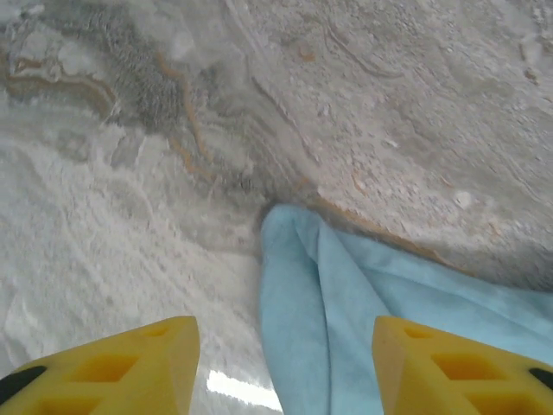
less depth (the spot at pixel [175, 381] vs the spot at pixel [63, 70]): The spot at pixel [175, 381].
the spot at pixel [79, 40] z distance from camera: 6.7in.
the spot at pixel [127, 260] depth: 7.0in.
